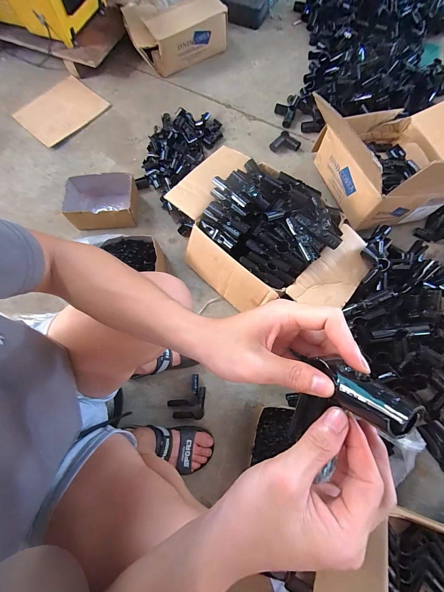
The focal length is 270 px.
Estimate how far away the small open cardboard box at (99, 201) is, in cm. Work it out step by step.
Edges: (62, 201), (137, 201)
Real span ≈ 24.2 cm
Apparent span = 137 - 62 = 75 px
Depth = focal length * real span / apparent span = 270 * 24.2 / 75 = 87.1 cm
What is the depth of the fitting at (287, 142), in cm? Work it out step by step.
Edges: (269, 144), (301, 144)
Real span ≈ 11.3 cm
Apparent span = 301 - 269 = 32 px
Depth = focal length * real span / apparent span = 270 * 11.3 / 32 = 95.3 cm
